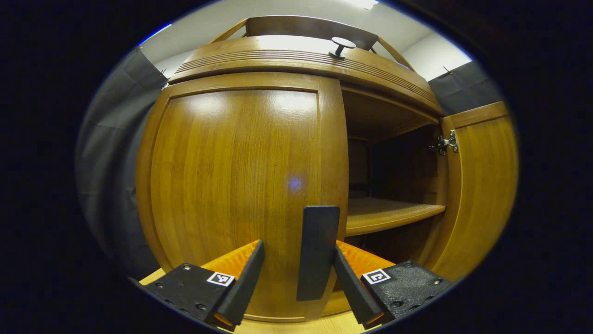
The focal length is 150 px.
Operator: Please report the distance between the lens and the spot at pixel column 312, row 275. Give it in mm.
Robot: 105 mm.
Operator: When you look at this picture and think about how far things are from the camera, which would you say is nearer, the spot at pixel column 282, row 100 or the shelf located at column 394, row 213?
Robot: The spot at pixel column 282, row 100.
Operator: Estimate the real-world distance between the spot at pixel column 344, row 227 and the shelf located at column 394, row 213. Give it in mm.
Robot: 130 mm.
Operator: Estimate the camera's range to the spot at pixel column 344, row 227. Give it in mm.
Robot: 149 mm.
